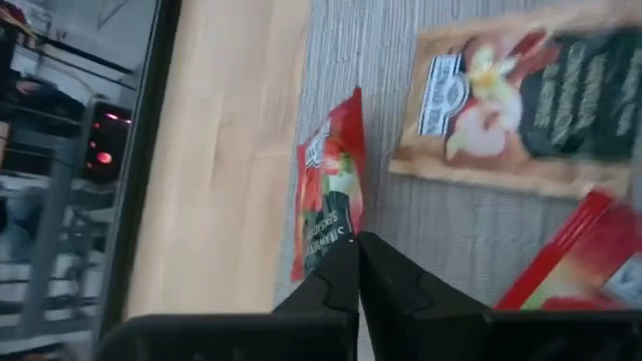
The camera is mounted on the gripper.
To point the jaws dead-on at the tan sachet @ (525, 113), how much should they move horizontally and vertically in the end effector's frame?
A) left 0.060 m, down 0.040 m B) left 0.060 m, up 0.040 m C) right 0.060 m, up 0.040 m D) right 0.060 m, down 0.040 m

C

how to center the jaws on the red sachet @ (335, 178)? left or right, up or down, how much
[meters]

left 0.006 m, up 0.017 m

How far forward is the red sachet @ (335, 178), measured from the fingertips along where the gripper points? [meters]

0.013 m

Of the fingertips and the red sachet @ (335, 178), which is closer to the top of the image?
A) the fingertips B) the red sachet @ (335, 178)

B

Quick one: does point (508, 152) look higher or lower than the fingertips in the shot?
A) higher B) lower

A

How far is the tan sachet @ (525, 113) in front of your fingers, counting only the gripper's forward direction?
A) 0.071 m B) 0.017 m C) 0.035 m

B

